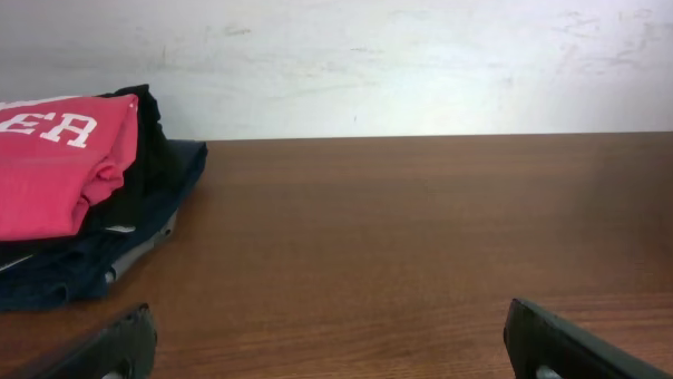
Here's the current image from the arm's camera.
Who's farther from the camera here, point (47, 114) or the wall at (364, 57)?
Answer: wall at (364, 57)
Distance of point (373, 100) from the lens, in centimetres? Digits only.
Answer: 61.5
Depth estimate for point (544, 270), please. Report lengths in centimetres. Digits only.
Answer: 36.2
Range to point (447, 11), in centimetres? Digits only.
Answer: 56.2
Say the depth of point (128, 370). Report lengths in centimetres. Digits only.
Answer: 8.3
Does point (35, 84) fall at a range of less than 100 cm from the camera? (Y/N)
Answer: Y
